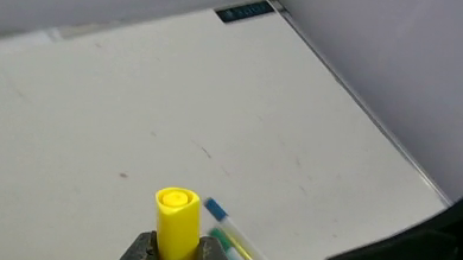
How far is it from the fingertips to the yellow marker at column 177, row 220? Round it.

Roughly 3 centimeters.

